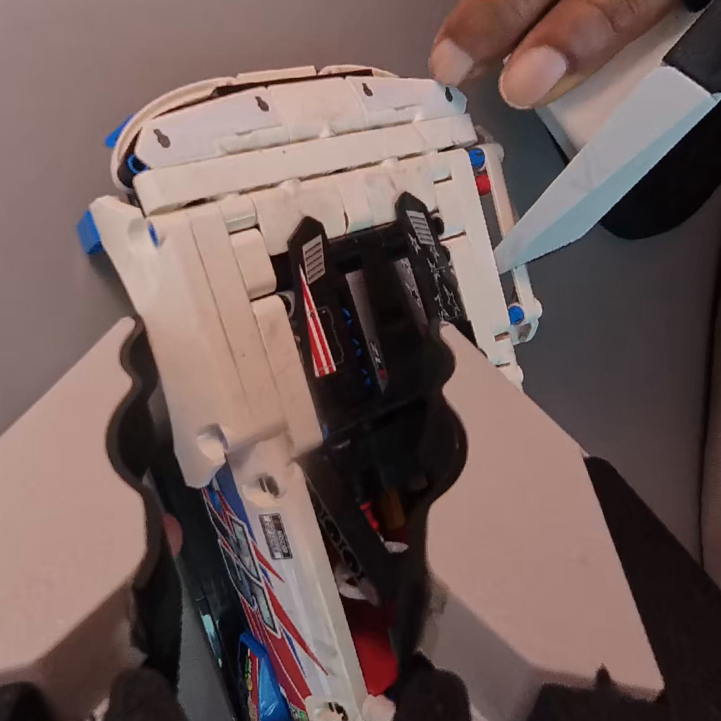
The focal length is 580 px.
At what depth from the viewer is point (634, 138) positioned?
5.79 inches

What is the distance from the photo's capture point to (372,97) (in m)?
0.159

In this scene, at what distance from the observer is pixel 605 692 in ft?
0.206

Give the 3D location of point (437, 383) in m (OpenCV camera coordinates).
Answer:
(0.015, 0.005, 0.122)

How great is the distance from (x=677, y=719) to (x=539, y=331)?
0.208 meters

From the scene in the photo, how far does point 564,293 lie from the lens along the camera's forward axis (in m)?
0.266

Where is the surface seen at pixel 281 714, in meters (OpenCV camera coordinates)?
(-0.023, 0.099, 0.156)

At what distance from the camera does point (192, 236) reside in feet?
0.416

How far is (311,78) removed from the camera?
157 millimetres

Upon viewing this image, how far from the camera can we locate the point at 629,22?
5.75 inches

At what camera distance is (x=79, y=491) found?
0.079 meters

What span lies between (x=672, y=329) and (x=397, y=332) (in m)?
0.218

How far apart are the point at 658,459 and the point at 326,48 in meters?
0.248

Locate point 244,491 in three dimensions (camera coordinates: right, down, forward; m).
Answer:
(-0.028, 0.031, 0.132)

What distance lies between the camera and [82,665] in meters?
0.060
